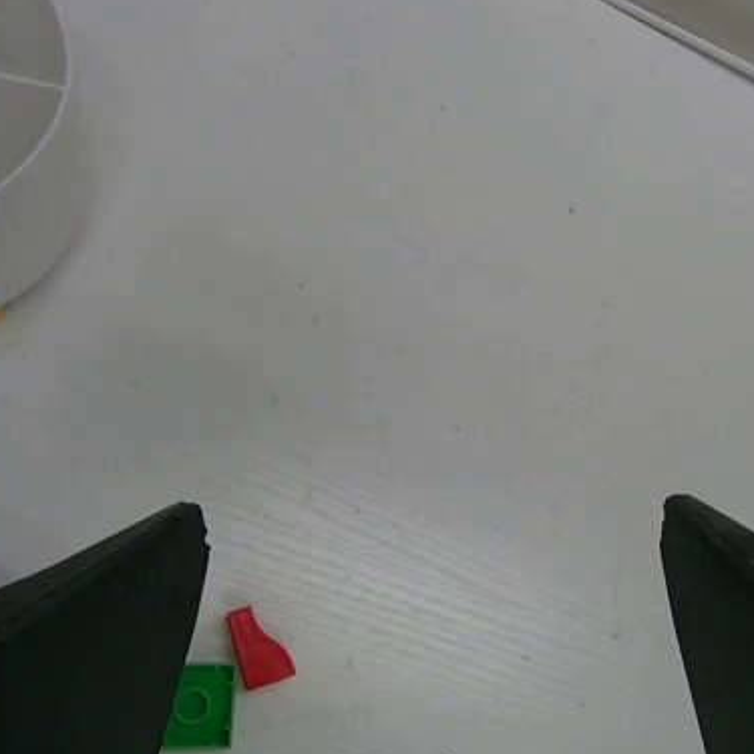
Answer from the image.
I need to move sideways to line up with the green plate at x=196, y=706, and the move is ten centimetres to the left.
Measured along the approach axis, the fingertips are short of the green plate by three centimetres.
